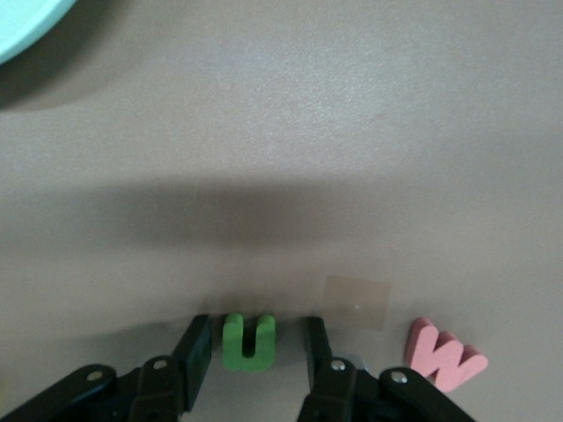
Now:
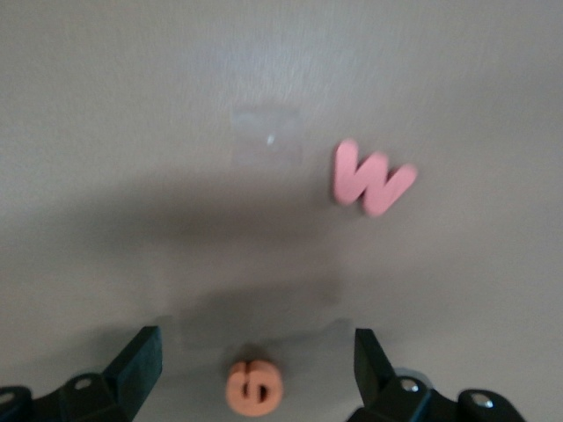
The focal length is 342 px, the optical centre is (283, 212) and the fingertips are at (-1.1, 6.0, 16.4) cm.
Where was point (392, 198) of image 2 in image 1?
[462, 379]
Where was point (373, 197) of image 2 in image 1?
[444, 376]
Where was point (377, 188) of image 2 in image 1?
[450, 369]
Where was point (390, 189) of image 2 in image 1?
[461, 371]
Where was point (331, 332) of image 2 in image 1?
out of view
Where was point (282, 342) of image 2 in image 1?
out of view
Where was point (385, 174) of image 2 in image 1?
[459, 358]
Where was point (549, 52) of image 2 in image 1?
out of view
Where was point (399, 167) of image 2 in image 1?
[473, 354]
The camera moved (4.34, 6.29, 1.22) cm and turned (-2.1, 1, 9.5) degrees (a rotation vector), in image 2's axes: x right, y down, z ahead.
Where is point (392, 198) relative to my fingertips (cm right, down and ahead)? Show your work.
In image 1: (462, 379)
Lens distortion: small
Corrected for the turn = (462, 379) rotated by (2.1, -1, -9.5) degrees = (475, 332)
Shift in y = 332 - 198 = 134 px
Pixels from centre = 332 - 212 = 120 px
Depth = (focal length × move down - pixels from centre × move ahead) / shift = (342 × 6.29 - 120 × 1.22) / 134 = (2151.18 - 146.4) / 134 = 2004.78 / 134 = 15.0 cm
Right of the camera = (x - centre x) × depth / focal length = (392 - 283) × 15.0 / 342 = 4.8 cm
Down from the camera = (y - centre y) × depth / focal length = (198 - 212) × 15.0 / 342 = -0.6 cm
From the fingertips = (right, down, depth) - fingertips = (4.8, -0.6, 15.0) - (-1.1, 6.0, 16.4) = (5.9, -6.6, -1.4) cm
Between the fingers? no
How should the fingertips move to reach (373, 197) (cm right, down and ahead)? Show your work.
In image 1: (444, 376)
Lens distortion: small
Corrected for the turn = (444, 376) rotated by (2.1, -1, -9.5) degrees = (458, 332)
Shift in y = 332 - 197 = 135 px
Pixels from centre = 332 - 212 = 120 px
Depth = (focal length × move down - pixels from centre × move ahead) / shift = (342 × 6.29 - 120 × 1.22) / 135 = (2151.18 - 146.4) / 135 = 2004.78 / 135 = 14.9 cm
Right of the camera = (x - centre x) × depth / focal length = (373 - 283) × 14.9 / 342 = 3.9 cm
Down from the camera = (y - centre y) × depth / focal length = (197 - 212) × 14.9 / 342 = -0.7 cm
From the fingertips = (right, down, depth) - fingertips = (3.9, -0.7, 14.9) - (-1.1, 6.0, 16.4) = (5.0, -6.7, -1.5) cm
Between the fingers? no
